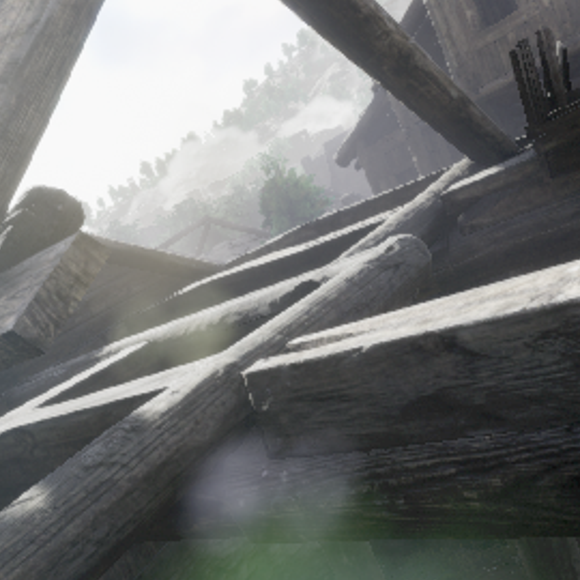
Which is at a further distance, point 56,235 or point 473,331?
point 56,235

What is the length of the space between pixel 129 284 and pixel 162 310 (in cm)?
124

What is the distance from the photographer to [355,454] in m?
2.72

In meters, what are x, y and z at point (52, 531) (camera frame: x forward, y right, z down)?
(2.10, -0.79, 0.80)

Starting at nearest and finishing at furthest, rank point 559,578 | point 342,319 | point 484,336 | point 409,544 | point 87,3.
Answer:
point 484,336 → point 87,3 → point 342,319 → point 559,578 → point 409,544

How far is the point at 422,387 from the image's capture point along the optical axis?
8.30 ft

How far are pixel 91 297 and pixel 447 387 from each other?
23.3ft

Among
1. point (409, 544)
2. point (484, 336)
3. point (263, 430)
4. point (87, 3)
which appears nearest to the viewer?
point (484, 336)

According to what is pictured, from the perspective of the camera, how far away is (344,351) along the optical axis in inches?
104

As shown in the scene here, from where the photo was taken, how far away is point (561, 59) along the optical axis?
7.40 metres

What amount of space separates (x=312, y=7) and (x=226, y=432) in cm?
386

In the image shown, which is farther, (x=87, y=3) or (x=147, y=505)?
(x=87, y=3)

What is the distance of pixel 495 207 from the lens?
20.6 ft

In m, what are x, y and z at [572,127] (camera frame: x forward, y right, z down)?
(5.71, 2.07, -1.15)

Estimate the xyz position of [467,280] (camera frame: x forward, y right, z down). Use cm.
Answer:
(656, 157, -3)

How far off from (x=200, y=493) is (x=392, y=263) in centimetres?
211

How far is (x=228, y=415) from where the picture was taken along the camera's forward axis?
9.74 feet

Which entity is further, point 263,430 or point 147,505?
point 263,430

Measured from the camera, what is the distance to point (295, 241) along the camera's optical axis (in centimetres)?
1018

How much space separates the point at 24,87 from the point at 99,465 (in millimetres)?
1486

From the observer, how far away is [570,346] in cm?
226

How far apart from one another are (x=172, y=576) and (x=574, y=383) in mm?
7765

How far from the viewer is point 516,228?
20.4ft
